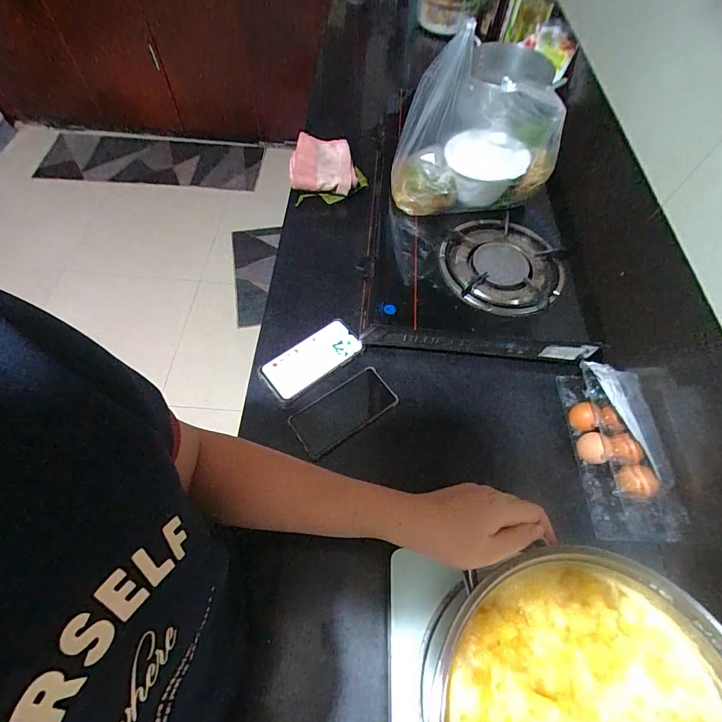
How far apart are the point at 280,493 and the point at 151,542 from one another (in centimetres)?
13.7

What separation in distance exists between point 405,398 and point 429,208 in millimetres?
339

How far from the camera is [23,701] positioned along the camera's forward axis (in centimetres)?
15.3

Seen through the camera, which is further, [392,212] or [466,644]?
[392,212]

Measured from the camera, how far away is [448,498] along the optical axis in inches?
13.07

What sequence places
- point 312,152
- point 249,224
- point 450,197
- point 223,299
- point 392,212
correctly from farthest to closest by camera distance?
point 249,224 → point 223,299 → point 312,152 → point 392,212 → point 450,197

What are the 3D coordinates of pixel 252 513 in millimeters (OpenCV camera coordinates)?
(-96, 134, 332)

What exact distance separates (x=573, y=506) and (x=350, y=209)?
0.70 m

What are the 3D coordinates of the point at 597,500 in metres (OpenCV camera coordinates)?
(0.335, 0.198, 0.532)

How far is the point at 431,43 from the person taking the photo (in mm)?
1258

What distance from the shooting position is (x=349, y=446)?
1.834 feet

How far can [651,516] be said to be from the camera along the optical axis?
1.638 ft

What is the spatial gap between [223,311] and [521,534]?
157.1 cm

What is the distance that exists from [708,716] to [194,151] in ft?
8.71

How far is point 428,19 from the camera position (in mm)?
1139

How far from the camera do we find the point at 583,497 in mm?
556

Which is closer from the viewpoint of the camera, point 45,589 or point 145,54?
point 45,589

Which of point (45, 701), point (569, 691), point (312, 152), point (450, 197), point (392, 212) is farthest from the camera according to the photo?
point (312, 152)

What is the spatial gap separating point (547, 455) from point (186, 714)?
0.56 m

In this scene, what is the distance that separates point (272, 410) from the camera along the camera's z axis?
57.4 centimetres

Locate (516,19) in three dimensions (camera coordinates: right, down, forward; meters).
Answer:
(0.384, -0.843, 0.930)

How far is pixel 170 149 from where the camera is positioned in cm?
211.1

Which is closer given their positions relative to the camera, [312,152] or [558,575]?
[558,575]
